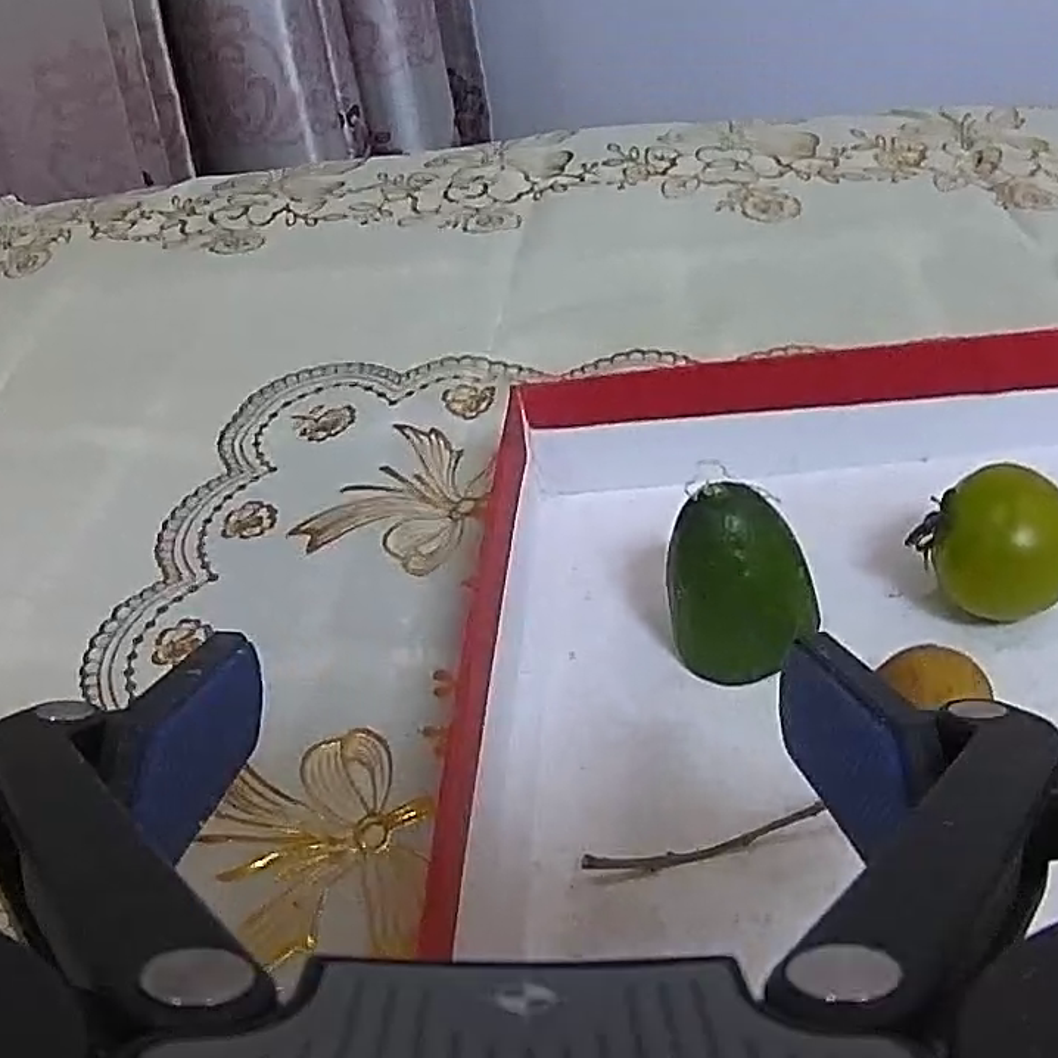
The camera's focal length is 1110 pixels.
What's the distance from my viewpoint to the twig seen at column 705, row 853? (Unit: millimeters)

196 mm

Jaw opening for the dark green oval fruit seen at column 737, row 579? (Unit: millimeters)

31 mm

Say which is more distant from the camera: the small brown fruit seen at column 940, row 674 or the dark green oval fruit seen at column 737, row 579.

The dark green oval fruit

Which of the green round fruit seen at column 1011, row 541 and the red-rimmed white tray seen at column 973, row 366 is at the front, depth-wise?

The green round fruit

